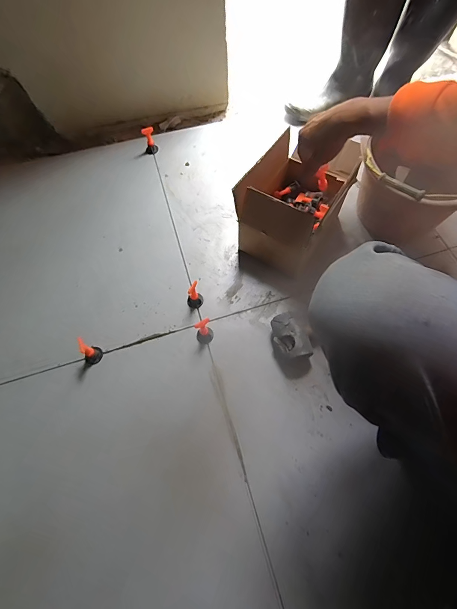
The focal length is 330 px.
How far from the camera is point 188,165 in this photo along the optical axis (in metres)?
0.884

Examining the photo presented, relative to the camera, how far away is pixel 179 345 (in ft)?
2.257

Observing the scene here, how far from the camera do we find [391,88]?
85.2 cm

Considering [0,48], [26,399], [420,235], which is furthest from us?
[0,48]

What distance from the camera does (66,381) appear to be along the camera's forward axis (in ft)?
2.198

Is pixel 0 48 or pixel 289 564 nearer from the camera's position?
pixel 289 564

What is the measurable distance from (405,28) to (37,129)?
1031mm

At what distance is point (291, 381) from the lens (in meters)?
0.647

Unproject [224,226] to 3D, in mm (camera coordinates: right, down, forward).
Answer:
(-8, -194, 798)

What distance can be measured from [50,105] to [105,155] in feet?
0.768

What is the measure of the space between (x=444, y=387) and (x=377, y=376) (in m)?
0.051

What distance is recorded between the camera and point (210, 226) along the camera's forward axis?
2.620 feet

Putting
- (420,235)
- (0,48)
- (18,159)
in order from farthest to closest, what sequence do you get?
(18,159)
(0,48)
(420,235)

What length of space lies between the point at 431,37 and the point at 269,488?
1.064 meters

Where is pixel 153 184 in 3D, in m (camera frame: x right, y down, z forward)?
(-0.198, -0.322, 0.868)

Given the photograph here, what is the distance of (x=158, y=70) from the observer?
3.000ft

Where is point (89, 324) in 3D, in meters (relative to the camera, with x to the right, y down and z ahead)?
(-0.294, 0.039, 0.722)

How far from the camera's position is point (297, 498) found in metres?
0.575

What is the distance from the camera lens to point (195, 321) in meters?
0.704

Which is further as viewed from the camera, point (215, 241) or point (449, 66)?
point (449, 66)

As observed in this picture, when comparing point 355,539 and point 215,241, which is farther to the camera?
point 215,241

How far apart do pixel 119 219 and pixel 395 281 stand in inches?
28.93

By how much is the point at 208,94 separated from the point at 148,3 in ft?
0.837
